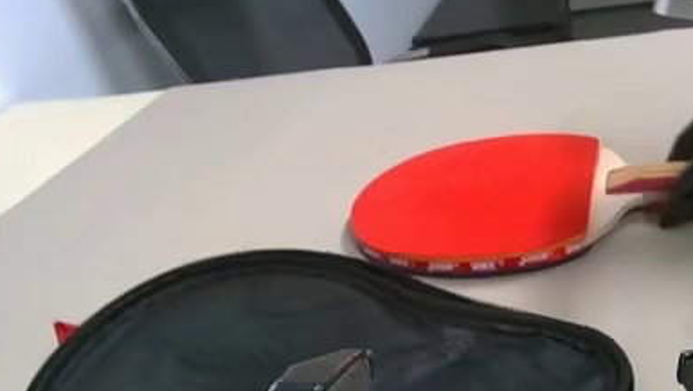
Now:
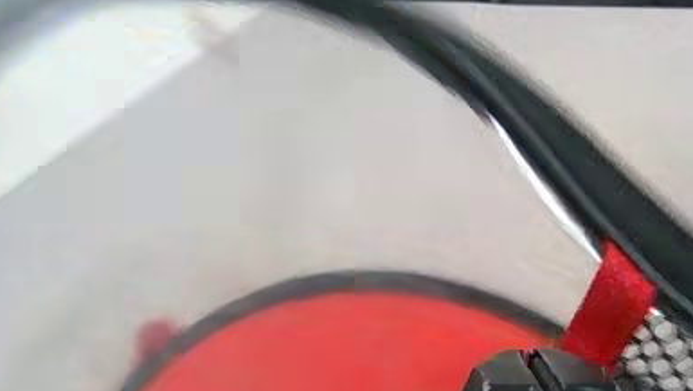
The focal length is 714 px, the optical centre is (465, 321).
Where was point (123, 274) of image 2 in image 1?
[44, 303]
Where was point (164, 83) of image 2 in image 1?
[70, 166]
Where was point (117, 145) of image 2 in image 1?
[33, 216]
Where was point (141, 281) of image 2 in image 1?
[59, 305]
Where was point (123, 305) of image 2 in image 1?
[45, 322]
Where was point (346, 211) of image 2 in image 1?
[223, 232]
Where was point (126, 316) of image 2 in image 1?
[49, 329]
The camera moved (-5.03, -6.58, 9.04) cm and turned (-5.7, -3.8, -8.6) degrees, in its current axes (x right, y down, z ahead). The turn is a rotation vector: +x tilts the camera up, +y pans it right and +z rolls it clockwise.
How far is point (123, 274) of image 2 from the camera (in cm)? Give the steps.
Same point in image 1: (44, 303)
Lens distortion: small
With the camera's turn undone = (44, 303) rotated by (5.7, 3.8, 8.6) degrees = (113, 176)
Disparity in y = 176 - 274 = -98 px
Pixels from centre = 176 - 321 = -145 px
Depth = (focal length * move down - pixels from centre * move ahead) / disparity = (714 * (-6.58) - (-145) * 9.04) / (-98) = (-4698.12 - (-1310.8)) / (-98) = -3387.32 / (-98) = 34.6 cm
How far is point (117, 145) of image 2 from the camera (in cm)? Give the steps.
Same point in image 1: (33, 216)
Lens distortion: small
With the camera's turn undone = (33, 216) rotated by (5.7, 3.8, 8.6) degrees = (111, 88)
Disparity in y = 88 - 145 = -57 px
Pixels from centre = 88 - 321 = -233 px
Depth = (focal length * move down - pixels from centre * move ahead) / disparity = (714 * (-6.58) - (-233) * 9.04) / (-57) = (-4698.12 - (-2106.32)) / (-57) = -2591.8 / (-57) = 45.5 cm
